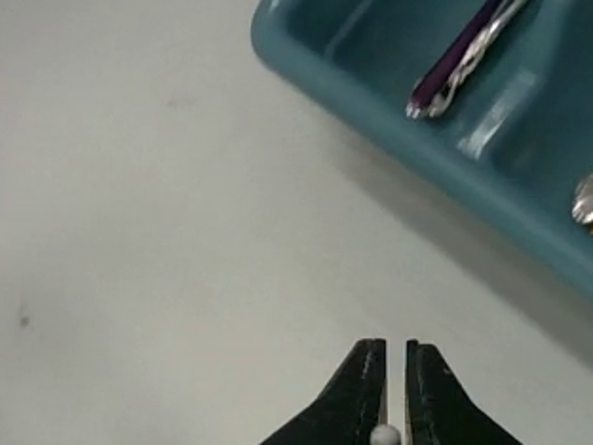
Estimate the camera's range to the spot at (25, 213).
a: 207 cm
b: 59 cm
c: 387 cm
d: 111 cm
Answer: b
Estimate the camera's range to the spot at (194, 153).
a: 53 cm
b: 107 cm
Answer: a
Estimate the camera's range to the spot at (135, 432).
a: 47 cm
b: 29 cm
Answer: a
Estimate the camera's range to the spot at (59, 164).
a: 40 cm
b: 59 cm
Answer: b
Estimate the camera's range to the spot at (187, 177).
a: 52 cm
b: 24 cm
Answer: a
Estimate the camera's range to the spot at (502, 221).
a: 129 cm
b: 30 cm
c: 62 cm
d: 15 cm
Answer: b
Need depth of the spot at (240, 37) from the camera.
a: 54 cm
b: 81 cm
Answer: a
